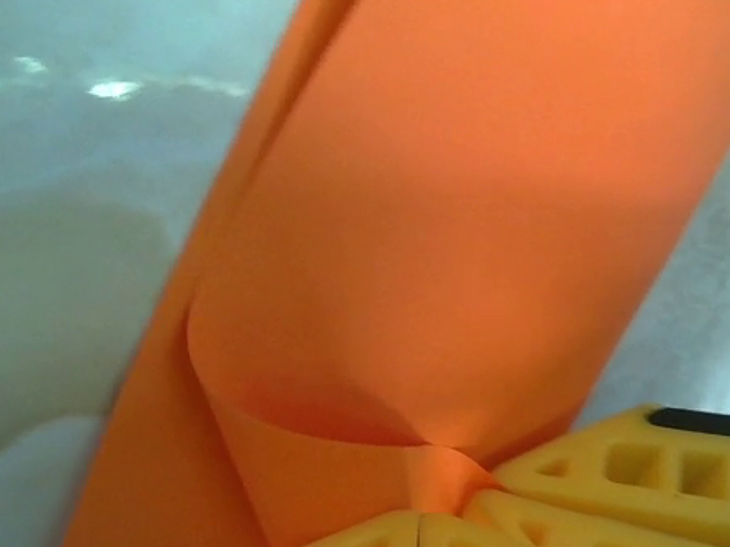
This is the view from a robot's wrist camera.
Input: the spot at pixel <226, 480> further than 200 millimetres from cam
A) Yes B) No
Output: B) No
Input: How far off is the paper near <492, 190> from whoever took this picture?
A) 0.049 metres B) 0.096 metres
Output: B) 0.096 metres
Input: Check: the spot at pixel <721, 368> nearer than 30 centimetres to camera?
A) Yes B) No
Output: A) Yes
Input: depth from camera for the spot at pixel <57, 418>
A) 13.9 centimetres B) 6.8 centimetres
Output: B) 6.8 centimetres
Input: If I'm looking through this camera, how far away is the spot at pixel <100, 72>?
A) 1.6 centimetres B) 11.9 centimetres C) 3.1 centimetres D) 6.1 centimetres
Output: D) 6.1 centimetres
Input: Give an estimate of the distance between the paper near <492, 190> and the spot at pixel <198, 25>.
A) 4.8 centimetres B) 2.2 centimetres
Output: A) 4.8 centimetres
